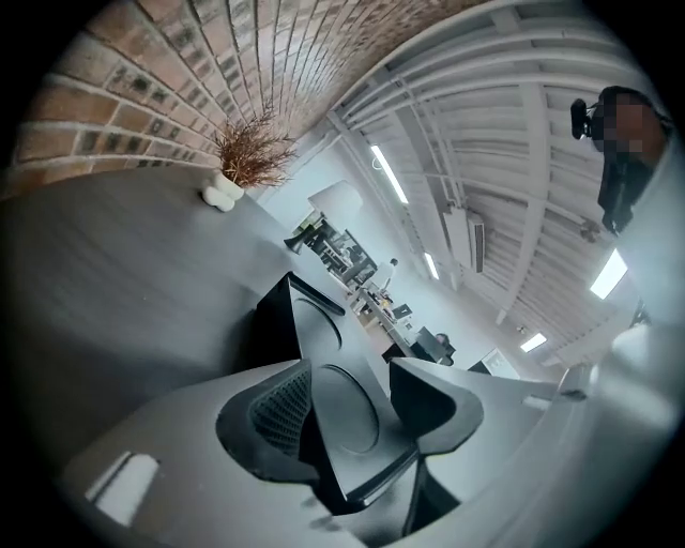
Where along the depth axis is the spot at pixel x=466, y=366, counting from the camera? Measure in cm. It's about 303.5 cm away.
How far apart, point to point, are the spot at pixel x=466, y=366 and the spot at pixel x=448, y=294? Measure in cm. Somewhere around 197.4 cm.
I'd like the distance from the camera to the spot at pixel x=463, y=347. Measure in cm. I'd estimate 331.2 cm.
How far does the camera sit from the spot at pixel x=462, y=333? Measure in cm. 350.3 cm from the camera.
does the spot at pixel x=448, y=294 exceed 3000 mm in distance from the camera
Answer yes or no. Yes.
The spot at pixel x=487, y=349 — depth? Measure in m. It's about 2.978 m away.
